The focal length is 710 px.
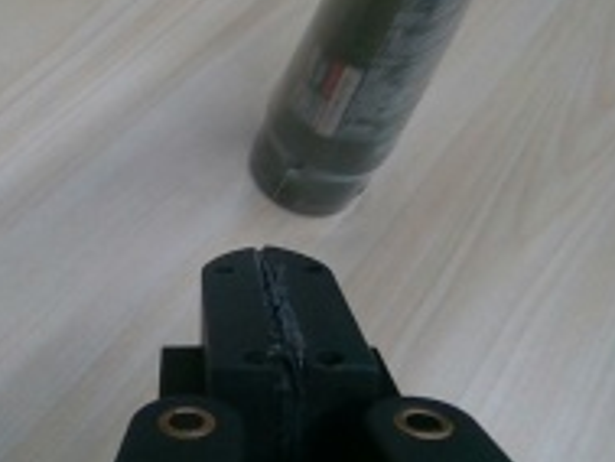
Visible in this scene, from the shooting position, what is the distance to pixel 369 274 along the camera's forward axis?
8.66 inches

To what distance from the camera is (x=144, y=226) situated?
0.668ft

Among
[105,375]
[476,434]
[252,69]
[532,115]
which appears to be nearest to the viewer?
[476,434]

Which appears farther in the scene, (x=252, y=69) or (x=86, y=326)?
(x=252, y=69)

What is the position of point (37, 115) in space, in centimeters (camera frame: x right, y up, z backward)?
(-8.4, 3.6, -21.1)

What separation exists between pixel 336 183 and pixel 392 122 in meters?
0.03

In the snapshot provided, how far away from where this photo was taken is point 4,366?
17.0 cm

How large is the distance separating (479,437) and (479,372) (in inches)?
5.71

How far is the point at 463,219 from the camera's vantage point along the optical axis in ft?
0.80

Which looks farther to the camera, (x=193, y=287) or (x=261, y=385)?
(x=193, y=287)

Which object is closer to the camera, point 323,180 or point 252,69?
point 323,180

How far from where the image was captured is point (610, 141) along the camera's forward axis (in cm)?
28.6

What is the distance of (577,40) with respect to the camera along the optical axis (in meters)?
0.31

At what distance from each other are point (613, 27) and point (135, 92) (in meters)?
0.21

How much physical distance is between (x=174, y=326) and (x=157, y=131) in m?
0.07

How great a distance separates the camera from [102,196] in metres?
0.20

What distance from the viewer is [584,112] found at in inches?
11.42

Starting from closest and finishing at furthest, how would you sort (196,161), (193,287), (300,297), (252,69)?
1. (300,297)
2. (193,287)
3. (196,161)
4. (252,69)

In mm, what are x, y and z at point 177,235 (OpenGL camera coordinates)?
(-39, -1, -205)

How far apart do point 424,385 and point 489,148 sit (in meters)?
0.10

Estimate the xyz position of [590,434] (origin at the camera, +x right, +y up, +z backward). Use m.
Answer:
(0.081, -0.059, -0.216)

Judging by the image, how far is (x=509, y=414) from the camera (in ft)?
0.69

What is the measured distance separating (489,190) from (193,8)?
12.2 cm
